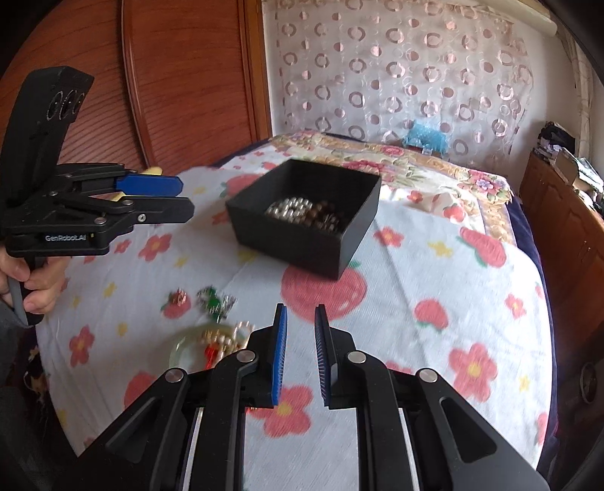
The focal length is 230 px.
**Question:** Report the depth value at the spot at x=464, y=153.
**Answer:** 1.435 m

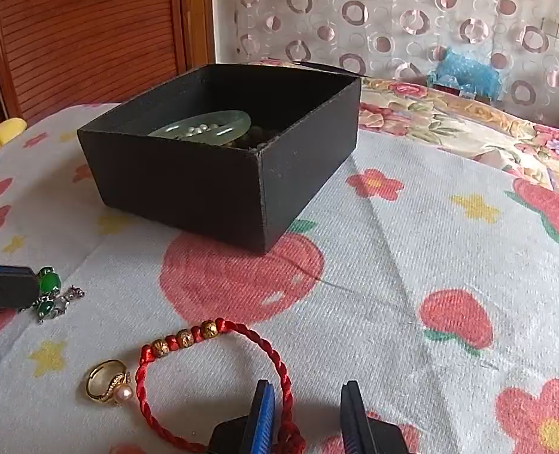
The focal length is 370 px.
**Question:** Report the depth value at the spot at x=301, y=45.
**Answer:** 1.998 m

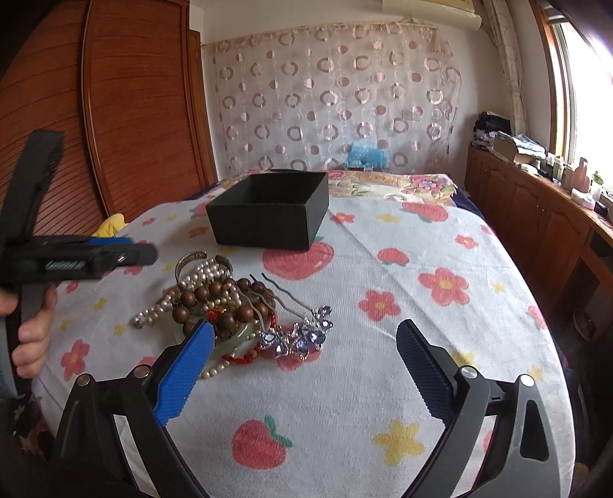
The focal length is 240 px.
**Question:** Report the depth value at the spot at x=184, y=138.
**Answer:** 1.108 m

